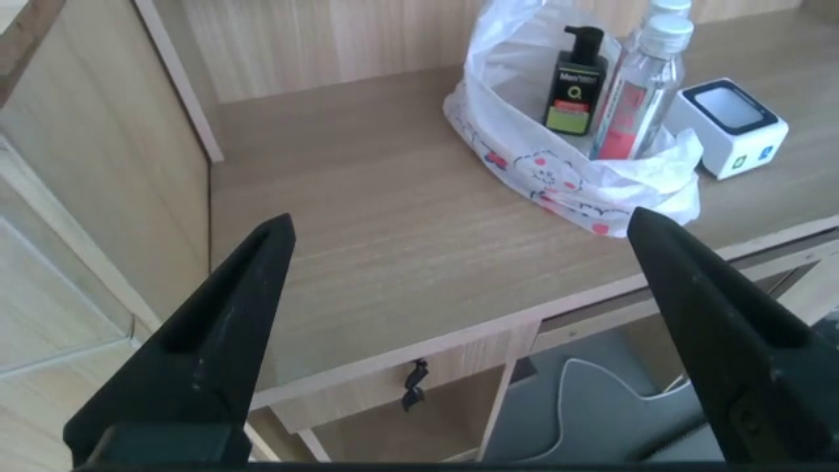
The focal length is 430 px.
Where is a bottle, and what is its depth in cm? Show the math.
Position in the image: (648, 78)
Opposite edges: (613, 76), (670, 103)
Size in pixels = sqrt((670 - 613)^2 + (103 - 76)^2) = 63 px
Real size: about 5.7 cm
Distance = focal length * real size / size in pixels = 430 * 5.7 / 63 = 38.9 cm
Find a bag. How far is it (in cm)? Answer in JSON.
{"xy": [593, 190], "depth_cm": 41.4}
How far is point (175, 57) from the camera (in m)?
0.43
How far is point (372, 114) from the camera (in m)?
0.59
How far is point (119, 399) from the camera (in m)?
0.07
